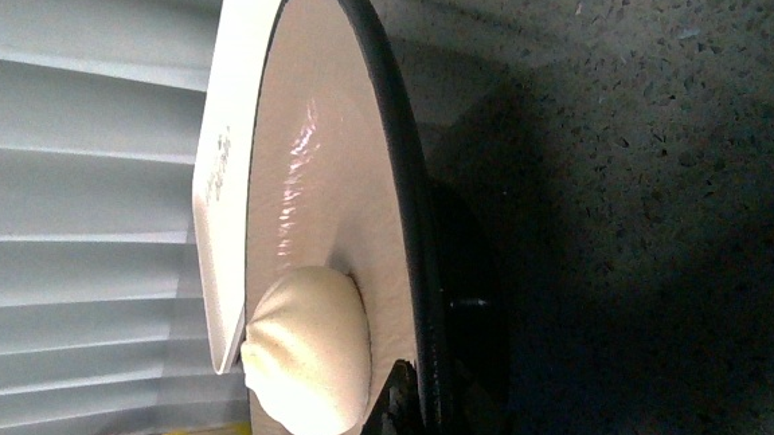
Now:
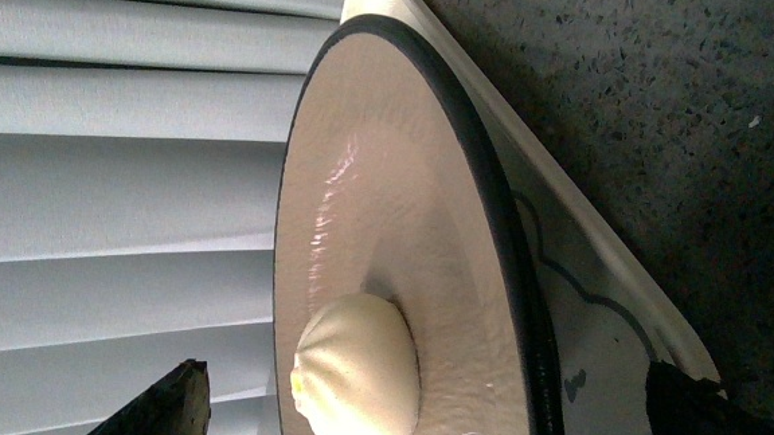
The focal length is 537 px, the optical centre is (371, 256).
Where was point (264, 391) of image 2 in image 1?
[184, 237]
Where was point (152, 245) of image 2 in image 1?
[97, 59]
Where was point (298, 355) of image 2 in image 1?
moved
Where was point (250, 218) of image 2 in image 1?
[176, 53]
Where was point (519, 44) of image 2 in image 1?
out of view
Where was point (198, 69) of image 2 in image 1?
out of view
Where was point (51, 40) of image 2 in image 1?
out of view
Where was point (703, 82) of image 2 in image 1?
out of view
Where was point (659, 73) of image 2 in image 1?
out of view
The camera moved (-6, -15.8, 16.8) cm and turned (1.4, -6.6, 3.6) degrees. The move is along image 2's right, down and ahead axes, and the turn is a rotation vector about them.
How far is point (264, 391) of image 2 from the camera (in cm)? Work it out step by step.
In image 1: (184, 237)
Lens distortion: small
Without the rotation = (184, 237) rotated by (-1.4, 6.6, -3.6) degrees = (251, 260)
Parallax in y = 260 − 391 = -131 px
Pixels from centre = 260 − 256 = 4 px
Depth = (focal length × move down − pixels from centre × move ahead) ÷ parallax = (537 × (-15.8) − 4 × 16.8) ÷ (-131) = (-8484.6 − 67.2) ÷ (-131) = -8551.8 ÷ (-131) = 65.3 cm
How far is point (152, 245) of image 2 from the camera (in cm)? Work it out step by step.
In image 1: (97, 59)
Lens distortion: small
Without the rotation = (97, 59) rotated by (-1.4, 6.6, -3.6) degrees = (162, 98)
Parallax in y = 98 − 245 = -147 px
Pixels from centre = 98 − 256 = -158 px
Depth = (focal length × move down − pixels from centre × move ahead) ÷ parallax = (537 × (-15.8) − (-158) × 16.8) ÷ (-147) = (-8484.6 − (-2654.4)) ÷ (-147) = -5830.2 ÷ (-147) = 39.7 cm
